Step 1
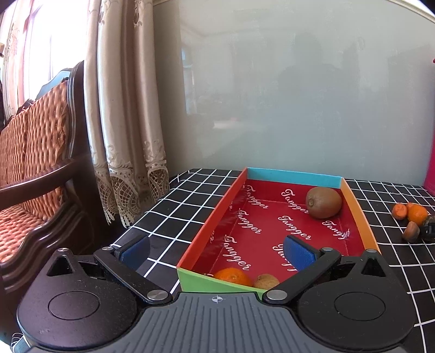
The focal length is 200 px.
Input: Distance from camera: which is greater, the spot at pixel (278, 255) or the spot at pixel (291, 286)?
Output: The spot at pixel (278, 255)
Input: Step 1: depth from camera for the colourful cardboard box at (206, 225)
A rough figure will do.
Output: Approx. 19 cm
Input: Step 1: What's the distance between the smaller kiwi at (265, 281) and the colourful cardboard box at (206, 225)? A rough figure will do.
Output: Approx. 8 cm
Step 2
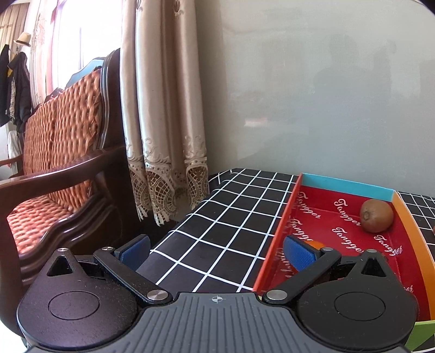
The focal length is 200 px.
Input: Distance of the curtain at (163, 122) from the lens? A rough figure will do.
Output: Approx. 46 cm
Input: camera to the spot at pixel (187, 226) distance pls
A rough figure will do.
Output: Approx. 28 cm
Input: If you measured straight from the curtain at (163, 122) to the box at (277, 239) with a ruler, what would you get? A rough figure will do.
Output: Approx. 39 cm
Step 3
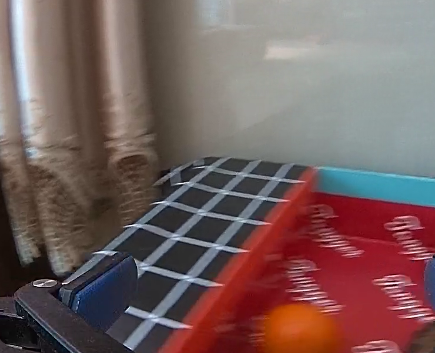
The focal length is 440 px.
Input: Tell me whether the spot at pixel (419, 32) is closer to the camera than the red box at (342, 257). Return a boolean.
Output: False
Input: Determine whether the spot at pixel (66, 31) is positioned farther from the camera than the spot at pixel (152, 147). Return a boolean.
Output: False
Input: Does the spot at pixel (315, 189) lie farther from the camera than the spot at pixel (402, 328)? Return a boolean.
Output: True
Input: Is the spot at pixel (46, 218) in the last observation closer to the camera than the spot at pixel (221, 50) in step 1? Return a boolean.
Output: False
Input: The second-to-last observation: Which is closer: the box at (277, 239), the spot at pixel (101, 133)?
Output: The box at (277, 239)
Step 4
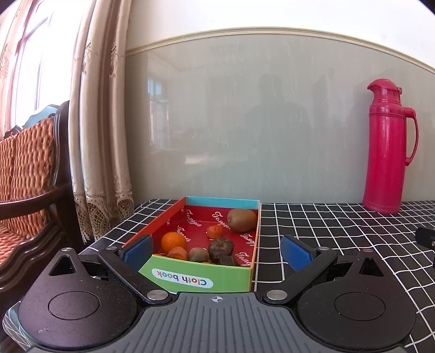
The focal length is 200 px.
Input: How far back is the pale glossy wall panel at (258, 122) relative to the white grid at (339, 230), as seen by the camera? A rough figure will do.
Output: Approx. 19 cm
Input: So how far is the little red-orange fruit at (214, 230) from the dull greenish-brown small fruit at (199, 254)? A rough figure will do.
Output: Approx. 10 cm
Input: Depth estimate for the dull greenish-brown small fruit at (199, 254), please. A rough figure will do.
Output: Approx. 28 cm
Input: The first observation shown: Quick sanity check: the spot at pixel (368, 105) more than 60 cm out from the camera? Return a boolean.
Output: False
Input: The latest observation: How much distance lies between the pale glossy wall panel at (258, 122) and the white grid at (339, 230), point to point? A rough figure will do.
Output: Approx. 38 cm
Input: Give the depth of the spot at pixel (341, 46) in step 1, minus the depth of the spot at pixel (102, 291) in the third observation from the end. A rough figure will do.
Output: 28 cm
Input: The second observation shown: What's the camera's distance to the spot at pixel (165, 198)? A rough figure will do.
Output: Approx. 50 cm
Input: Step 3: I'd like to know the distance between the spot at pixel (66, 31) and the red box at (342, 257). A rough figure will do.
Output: Approx. 40 cm
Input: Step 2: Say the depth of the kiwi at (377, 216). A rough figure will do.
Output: Approx. 21 cm
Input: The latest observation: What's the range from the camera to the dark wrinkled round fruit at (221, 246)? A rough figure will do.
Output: Approx. 31 cm
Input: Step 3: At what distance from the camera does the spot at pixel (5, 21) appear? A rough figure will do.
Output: Approx. 46 cm
